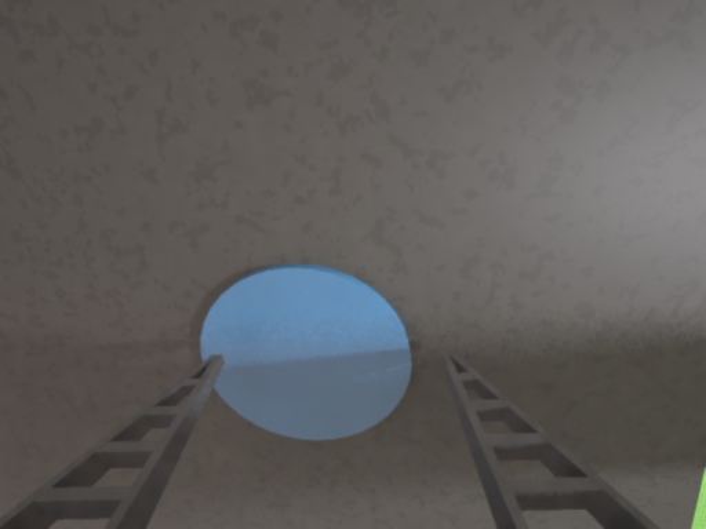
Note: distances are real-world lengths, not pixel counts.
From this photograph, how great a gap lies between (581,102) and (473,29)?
38 mm

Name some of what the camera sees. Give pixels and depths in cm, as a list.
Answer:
- coaster (308, 351): 11.3 cm

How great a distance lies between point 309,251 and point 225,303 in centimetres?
4.0

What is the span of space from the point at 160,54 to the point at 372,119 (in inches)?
2.63

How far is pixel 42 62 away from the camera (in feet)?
0.28

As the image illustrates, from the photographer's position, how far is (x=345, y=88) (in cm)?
8.2

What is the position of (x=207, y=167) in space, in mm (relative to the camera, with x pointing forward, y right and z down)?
(92, -50, -33)

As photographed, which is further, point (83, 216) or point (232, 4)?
point (83, 216)

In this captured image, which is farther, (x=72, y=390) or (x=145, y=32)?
(x=72, y=390)

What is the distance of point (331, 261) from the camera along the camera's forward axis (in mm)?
102

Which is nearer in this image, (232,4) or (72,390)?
(232,4)

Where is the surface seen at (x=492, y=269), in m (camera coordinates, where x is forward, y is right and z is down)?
(0.099, 0.052, 0.002)

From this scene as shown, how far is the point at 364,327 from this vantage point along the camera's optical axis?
0.350ft

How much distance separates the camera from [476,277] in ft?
0.33

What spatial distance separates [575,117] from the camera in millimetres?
81

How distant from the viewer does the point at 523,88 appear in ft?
0.26

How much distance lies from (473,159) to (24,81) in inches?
5.75

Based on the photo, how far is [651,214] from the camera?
8.9cm
